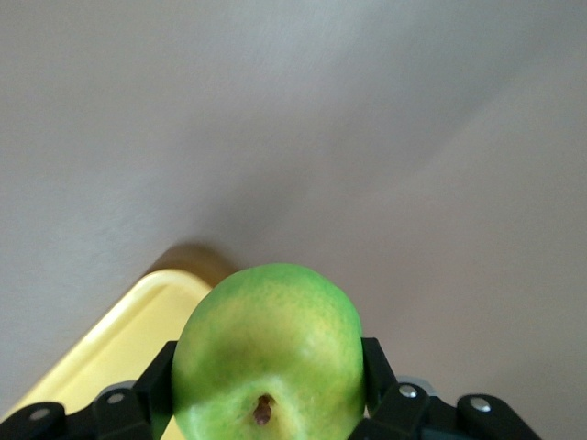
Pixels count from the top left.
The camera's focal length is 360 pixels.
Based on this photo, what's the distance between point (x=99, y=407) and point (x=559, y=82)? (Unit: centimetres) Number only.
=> 36.3
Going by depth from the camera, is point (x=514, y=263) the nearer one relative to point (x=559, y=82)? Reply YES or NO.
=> NO
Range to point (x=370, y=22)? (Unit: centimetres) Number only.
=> 26.1
